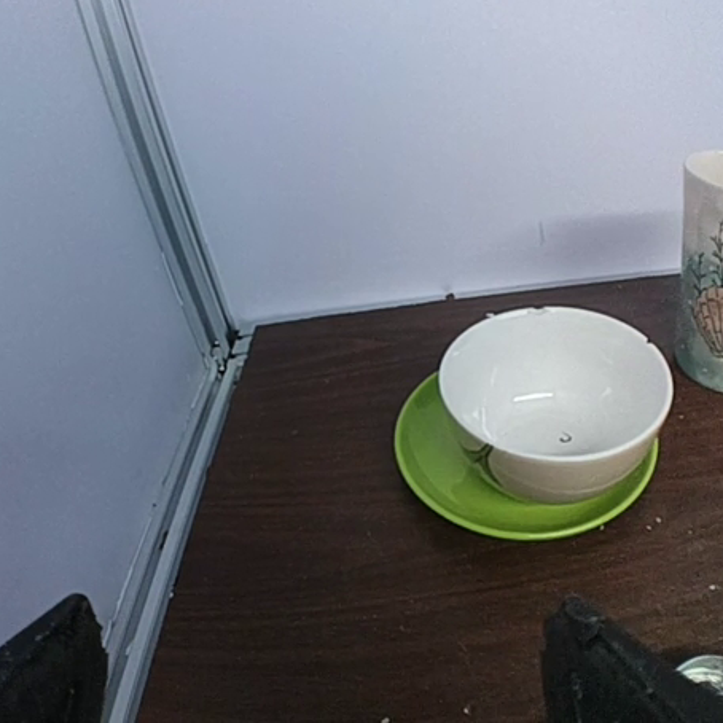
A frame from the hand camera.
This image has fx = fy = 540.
If this photo were printed and then turned round through a half circle, which side would the white bowl at (556, 392) be on, right or left? Answer in JSON.
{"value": "left"}
Would a gripper nudging the white bowl at (556, 392) straight to the image's closest side edge push it right or left? Answer in JSON.
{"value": "right"}
